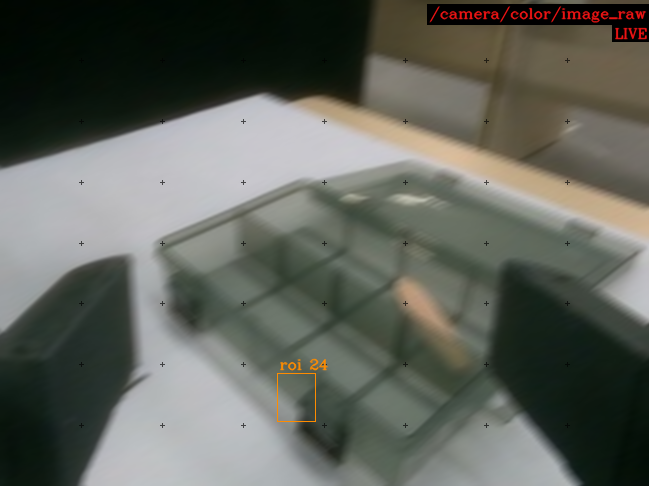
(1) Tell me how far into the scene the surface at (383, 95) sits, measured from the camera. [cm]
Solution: 252.6
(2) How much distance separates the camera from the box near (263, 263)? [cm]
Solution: 35.5
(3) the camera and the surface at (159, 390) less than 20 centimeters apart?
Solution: no
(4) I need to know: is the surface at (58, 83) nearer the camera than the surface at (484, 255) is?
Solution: no
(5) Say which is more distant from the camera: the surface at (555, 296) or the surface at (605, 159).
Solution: surface at (605, 159)
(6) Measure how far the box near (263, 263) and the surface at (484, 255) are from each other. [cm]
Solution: 15.9
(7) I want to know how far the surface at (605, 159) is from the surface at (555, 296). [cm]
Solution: 215.6
